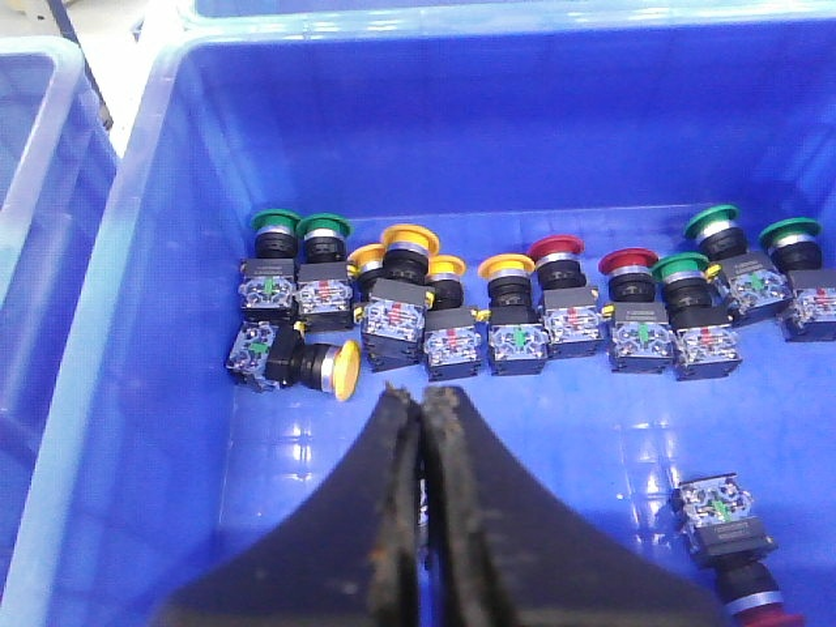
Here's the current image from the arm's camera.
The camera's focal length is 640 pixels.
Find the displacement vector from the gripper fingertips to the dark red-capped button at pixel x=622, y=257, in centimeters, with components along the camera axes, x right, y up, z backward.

(13.3, 5.2, -30.5)

